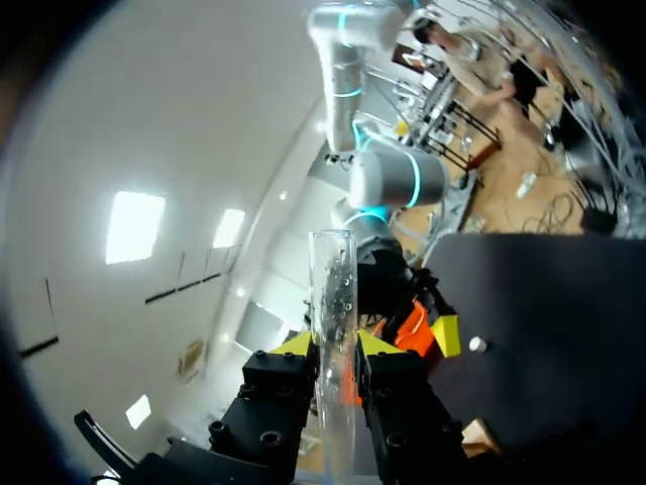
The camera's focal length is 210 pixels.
line length the spot at (252, 157) to the spot at (450, 411) (feet): 10.6
the spot at (156, 313) camera depth (feet): 6.2
the spot at (252, 157) z-depth (feet): 8.8
the spot at (274, 266) distance from lens (feet): 17.5
